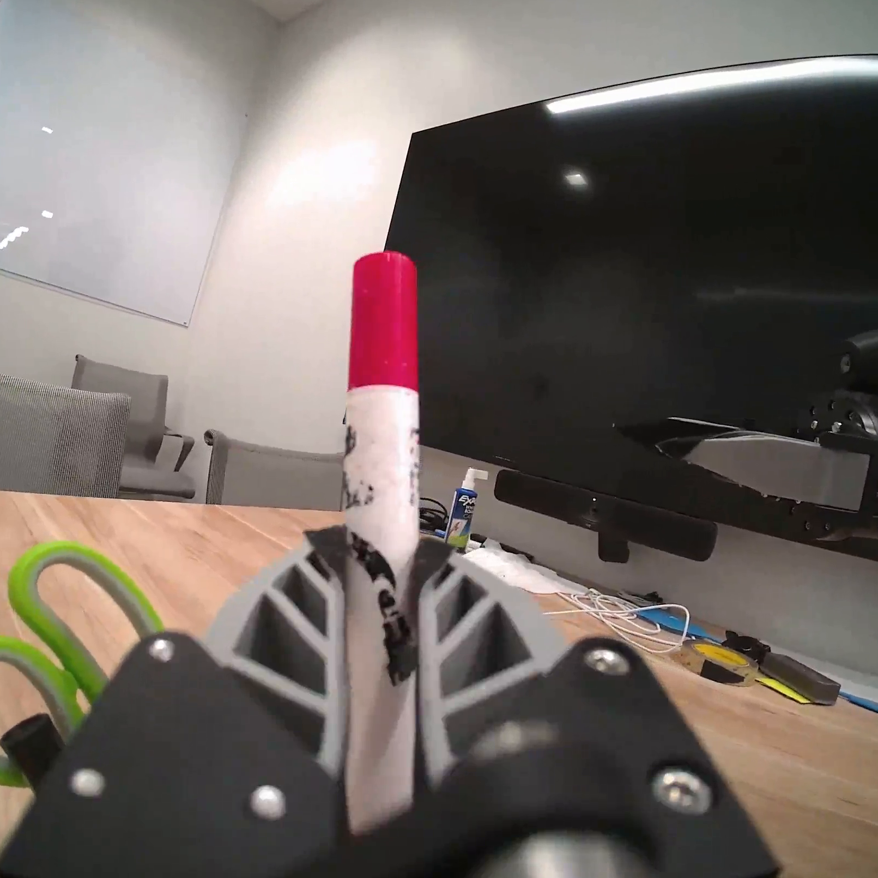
If a spotlight sweeping sideways lit the scissors first and then the red cap near 386,276, which way was it moving, right or left? Right
If the red cap near 386,276 were spun around to face directly toward the scissors, which side of the picture would it be facing, left or right? Left
